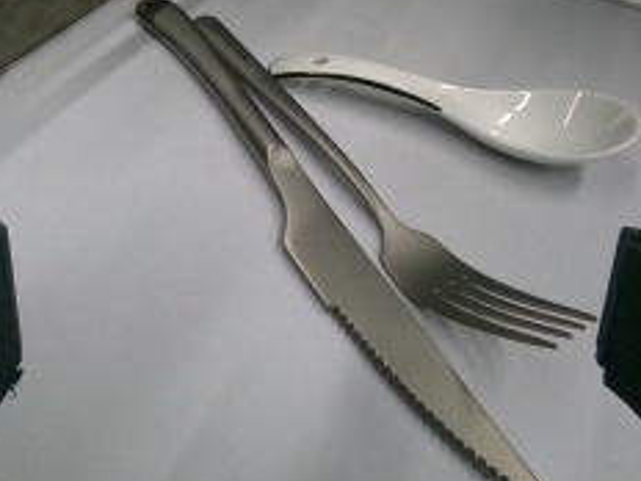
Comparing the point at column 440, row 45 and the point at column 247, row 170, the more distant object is the point at column 440, row 45.
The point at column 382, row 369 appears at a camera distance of 165mm.
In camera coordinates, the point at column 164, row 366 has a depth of 153mm.
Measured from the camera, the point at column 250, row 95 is 223mm away.
